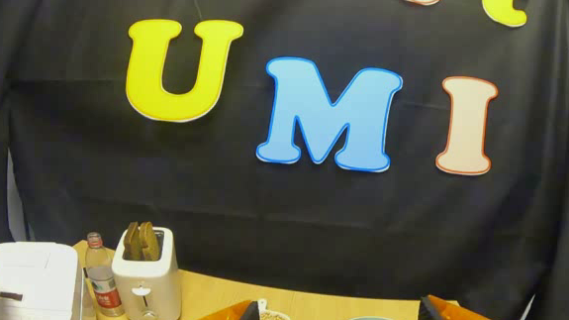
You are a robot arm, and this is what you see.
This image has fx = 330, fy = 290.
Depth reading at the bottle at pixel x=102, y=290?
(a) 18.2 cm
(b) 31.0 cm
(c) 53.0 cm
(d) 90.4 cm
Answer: c
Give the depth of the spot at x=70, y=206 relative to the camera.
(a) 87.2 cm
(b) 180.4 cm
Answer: a
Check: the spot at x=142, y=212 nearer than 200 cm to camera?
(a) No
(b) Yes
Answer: b
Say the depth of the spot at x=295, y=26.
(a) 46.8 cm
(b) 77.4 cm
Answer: b
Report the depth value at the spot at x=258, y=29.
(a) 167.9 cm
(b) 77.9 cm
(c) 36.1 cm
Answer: b
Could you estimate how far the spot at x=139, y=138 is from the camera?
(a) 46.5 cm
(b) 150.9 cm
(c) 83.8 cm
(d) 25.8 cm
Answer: c
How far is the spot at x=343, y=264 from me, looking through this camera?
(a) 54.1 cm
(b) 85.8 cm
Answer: b
